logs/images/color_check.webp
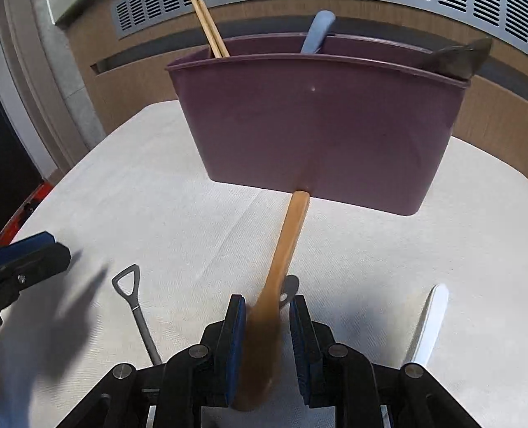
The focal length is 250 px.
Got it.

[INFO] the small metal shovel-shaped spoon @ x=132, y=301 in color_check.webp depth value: 14.4 cm
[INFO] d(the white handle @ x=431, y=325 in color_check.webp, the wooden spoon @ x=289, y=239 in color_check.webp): 10.3 cm
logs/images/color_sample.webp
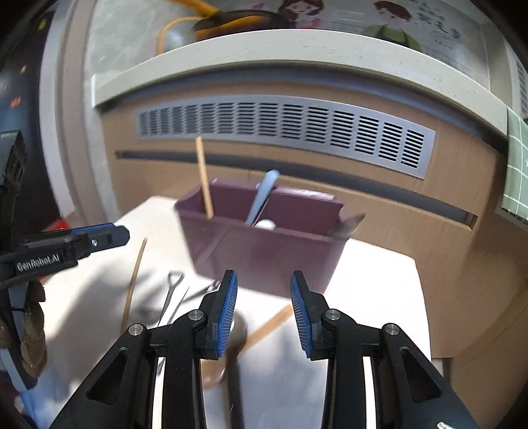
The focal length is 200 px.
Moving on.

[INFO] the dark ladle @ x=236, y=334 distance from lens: 19.7 cm
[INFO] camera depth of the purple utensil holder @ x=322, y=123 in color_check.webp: 13.7 cm
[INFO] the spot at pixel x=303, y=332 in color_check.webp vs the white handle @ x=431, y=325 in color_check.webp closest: the spot at pixel x=303, y=332 in color_check.webp
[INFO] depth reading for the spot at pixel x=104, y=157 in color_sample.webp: 47.2 cm
